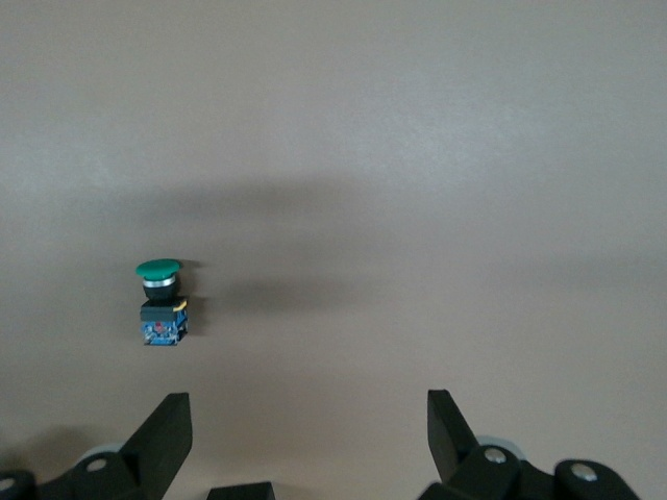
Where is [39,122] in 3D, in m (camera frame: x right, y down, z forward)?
(-0.275, -0.120, 0.370)

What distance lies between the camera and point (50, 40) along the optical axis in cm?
35.5

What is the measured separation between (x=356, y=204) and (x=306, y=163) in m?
0.060

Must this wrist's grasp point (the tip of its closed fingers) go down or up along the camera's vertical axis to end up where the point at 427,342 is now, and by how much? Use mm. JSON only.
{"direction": "down", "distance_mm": 31}

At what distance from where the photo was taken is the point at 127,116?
366 mm

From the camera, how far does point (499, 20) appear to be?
1.110 feet

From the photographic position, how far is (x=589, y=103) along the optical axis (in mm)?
350

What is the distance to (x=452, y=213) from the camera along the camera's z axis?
1.229ft

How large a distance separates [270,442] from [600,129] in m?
0.445

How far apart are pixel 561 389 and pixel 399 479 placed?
19.6cm

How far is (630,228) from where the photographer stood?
1.218 feet

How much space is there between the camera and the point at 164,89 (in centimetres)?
36.0

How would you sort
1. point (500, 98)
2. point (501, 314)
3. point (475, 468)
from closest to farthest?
point (475, 468) < point (500, 98) < point (501, 314)

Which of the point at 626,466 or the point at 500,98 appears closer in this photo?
the point at 500,98

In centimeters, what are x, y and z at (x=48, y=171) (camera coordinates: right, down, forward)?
(-27.3, -7.6, 37.9)

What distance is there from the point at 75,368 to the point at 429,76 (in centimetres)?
45.7

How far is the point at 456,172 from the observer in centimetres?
36.7

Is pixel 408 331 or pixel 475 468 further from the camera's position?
pixel 408 331

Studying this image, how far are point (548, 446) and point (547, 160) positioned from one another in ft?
0.970

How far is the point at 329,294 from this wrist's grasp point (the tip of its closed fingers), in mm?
232

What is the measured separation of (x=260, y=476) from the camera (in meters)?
0.442

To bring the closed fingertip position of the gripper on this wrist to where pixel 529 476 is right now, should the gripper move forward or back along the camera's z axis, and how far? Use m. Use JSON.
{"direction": "back", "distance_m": 0.062}

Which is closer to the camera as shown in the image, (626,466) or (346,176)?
(346,176)

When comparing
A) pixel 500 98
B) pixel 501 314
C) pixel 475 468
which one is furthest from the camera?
pixel 501 314

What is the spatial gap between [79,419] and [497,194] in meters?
0.492

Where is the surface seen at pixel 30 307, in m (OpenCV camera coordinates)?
(-0.312, 0.058, 0.409)

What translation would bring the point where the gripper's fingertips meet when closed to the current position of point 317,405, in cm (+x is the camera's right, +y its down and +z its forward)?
(-0.9, 10.2, 25.7)
